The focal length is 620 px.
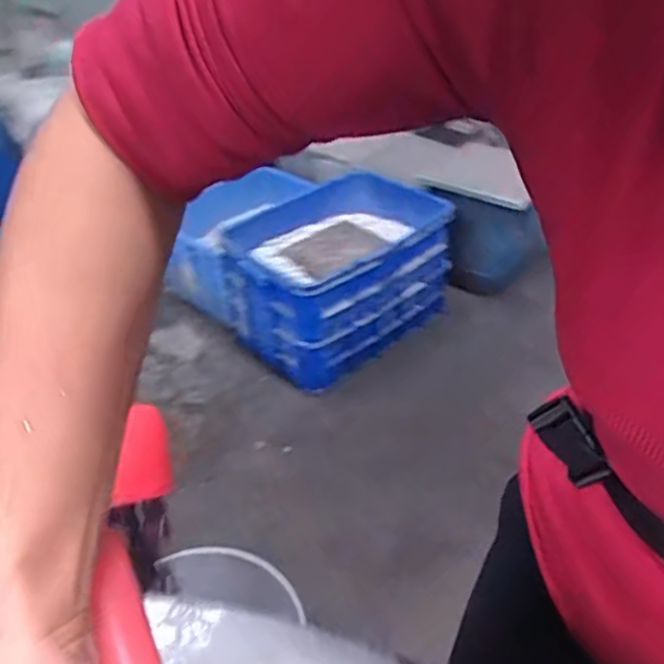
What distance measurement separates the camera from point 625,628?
0.390 metres

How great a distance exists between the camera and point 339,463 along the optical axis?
1681 mm

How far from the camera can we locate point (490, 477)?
1.534 meters

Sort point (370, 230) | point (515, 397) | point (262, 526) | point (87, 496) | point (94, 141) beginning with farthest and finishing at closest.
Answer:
point (370, 230), point (515, 397), point (262, 526), point (94, 141), point (87, 496)

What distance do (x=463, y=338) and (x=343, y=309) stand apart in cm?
47.3

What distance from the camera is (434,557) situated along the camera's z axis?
4.416 feet

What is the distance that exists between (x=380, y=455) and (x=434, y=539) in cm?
32.2

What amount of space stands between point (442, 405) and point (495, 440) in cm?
27.7

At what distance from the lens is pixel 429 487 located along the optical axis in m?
1.586

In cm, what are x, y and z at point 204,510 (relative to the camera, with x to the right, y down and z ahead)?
(-29.7, 41.8, 144.9)

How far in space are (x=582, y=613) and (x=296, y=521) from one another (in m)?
1.141

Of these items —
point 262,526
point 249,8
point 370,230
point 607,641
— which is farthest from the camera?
point 370,230

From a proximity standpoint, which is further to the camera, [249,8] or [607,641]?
[607,641]

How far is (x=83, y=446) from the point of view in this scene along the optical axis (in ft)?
0.753

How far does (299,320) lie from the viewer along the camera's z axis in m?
1.675

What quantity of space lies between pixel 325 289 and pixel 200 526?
0.672 meters

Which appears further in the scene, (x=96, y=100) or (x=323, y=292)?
(x=323, y=292)

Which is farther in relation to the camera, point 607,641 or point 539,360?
point 539,360

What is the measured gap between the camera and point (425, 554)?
1386 mm

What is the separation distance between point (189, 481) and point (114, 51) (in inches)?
53.14

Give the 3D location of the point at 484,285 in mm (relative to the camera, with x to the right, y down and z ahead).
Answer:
(514, -157, 2099)

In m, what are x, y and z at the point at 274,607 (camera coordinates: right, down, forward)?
(-0.088, 0.427, 0.960)

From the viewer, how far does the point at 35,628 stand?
202 millimetres
